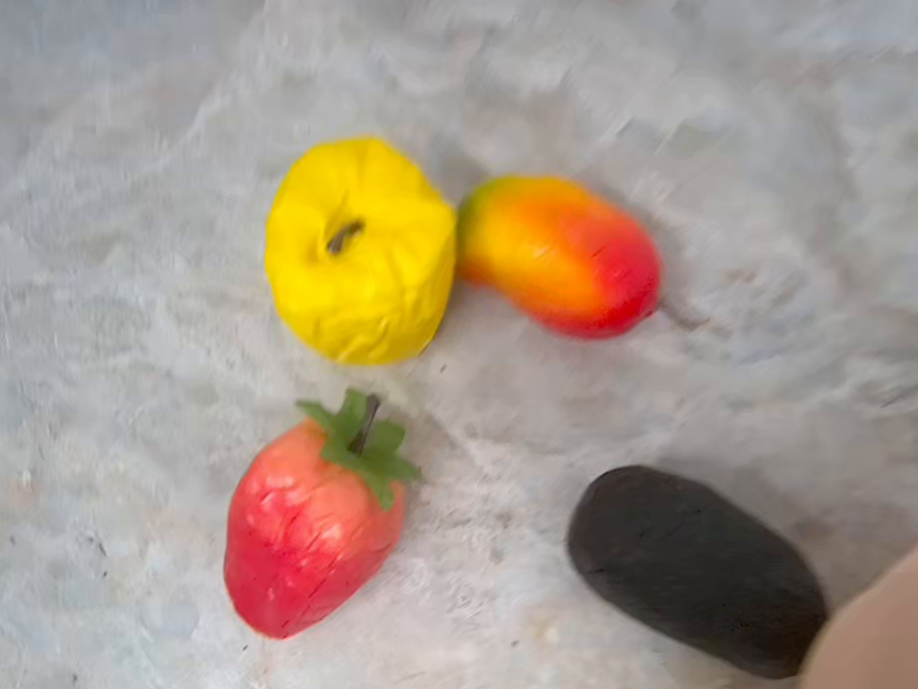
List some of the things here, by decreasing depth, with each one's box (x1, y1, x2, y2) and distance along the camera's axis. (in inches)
- red strawberry: [224, 388, 419, 638], 8.5 in
- black oval object: [567, 465, 826, 678], 8.3 in

